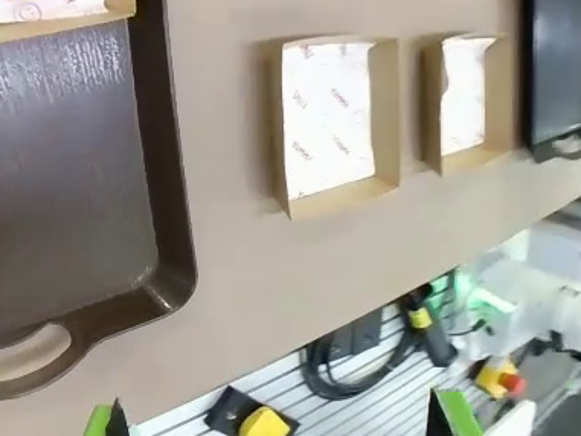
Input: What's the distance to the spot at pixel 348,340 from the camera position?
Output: Roughly 78.0 centimeters.
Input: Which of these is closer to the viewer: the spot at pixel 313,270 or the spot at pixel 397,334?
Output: The spot at pixel 313,270.
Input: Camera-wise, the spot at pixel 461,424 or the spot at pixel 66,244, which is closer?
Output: The spot at pixel 461,424.
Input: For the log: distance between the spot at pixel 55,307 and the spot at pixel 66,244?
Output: Roughly 4.7 centimeters.
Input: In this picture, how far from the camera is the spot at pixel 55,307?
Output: Roughly 36.6 centimeters.
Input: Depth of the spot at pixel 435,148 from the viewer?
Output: Roughly 55.4 centimeters.
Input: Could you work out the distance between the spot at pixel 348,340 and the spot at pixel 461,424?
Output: Roughly 67.8 centimeters.
